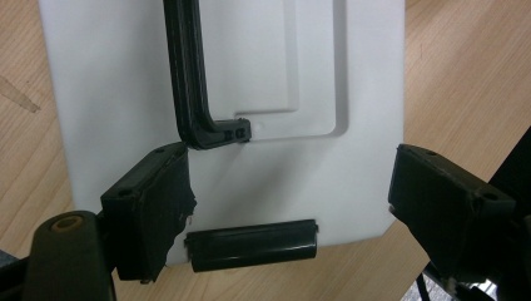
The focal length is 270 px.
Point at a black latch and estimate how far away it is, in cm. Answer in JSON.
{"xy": [251, 245], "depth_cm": 14.4}
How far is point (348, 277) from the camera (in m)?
0.185
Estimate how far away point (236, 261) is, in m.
0.143
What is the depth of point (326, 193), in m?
0.148
